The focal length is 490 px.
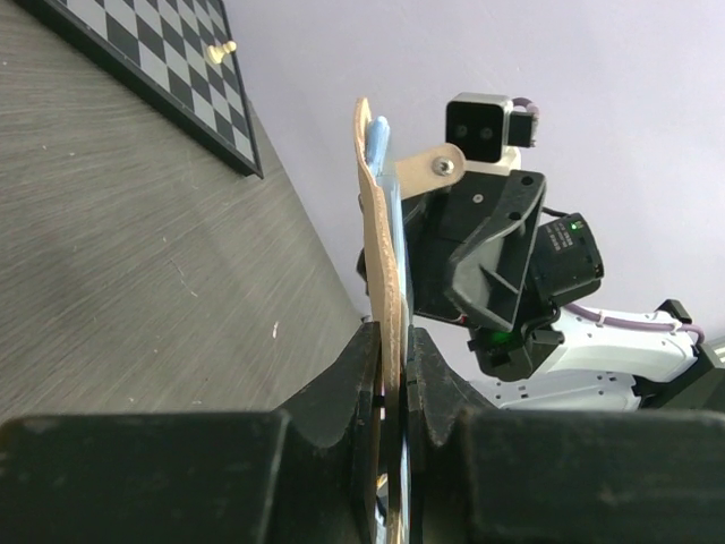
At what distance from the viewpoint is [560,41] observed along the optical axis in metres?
0.685

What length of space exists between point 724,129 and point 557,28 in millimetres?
303

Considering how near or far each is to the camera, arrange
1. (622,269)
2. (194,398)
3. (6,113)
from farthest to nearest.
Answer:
(622,269) → (194,398) → (6,113)

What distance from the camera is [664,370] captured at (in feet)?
1.572

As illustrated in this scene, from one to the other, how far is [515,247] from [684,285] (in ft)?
2.224

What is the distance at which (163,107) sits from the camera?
1.565ft

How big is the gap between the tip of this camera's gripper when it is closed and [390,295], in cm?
2.8

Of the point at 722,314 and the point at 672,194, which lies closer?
the point at 672,194

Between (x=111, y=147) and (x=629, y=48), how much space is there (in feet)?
2.252

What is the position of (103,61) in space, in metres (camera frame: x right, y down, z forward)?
(-0.213, -0.174, 0.418)

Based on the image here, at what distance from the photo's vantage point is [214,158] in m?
0.558

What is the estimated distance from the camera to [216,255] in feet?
1.587

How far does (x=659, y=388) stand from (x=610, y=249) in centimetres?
33.3

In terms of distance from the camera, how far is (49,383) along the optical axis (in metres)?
0.274

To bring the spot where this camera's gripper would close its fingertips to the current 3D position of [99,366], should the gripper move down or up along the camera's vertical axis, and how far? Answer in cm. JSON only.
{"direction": "down", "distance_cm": 3.9}

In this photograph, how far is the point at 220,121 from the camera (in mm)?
557

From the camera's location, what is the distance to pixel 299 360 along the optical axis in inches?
22.07

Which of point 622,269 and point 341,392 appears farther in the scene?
point 622,269

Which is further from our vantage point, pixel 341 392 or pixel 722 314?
pixel 722 314

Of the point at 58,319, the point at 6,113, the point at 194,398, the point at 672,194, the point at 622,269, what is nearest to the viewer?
the point at 58,319

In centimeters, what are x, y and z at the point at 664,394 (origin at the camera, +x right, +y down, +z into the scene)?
(32.4, 13.2, 49.8)

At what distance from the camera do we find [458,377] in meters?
0.098

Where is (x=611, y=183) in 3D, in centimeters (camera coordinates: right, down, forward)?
(39.4, -14.1, 74.4)

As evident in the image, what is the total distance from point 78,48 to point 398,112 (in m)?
0.443

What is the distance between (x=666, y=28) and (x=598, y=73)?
0.355 ft

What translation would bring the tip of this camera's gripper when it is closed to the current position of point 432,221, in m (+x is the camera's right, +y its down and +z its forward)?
(0.037, -0.051, 0.164)

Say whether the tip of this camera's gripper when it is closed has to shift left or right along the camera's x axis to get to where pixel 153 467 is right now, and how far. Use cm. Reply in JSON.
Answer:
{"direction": "left", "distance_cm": 2.2}
